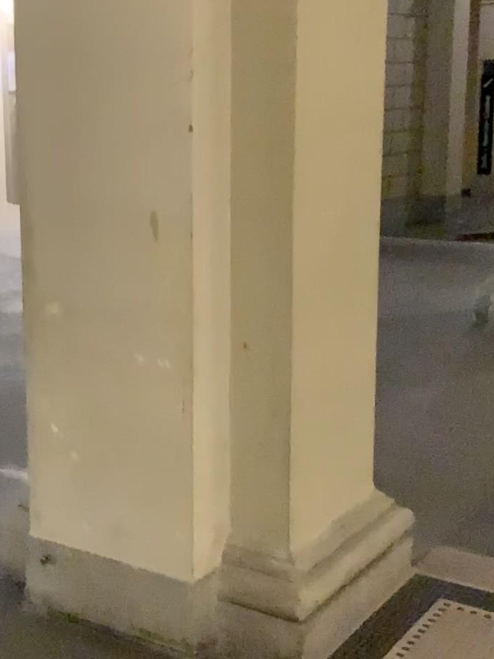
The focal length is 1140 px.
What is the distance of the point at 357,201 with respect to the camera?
3.11m

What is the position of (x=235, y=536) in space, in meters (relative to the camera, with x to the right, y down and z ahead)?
(-0.03, 0.56, 3.12)

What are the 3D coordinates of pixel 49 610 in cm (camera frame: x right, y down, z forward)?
(-56, 80, 325)

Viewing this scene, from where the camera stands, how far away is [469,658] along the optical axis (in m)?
3.04

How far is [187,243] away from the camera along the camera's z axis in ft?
9.22

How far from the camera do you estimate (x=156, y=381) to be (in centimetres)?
291

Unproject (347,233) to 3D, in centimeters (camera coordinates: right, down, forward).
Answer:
(27, -26, 310)

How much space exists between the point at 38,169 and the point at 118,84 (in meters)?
0.34

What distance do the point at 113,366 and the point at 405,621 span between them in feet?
3.57

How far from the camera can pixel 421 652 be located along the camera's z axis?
3.05m

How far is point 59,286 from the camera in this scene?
303 cm

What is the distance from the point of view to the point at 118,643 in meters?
3.08

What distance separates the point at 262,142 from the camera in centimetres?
289

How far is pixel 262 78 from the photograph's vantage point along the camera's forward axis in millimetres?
2851
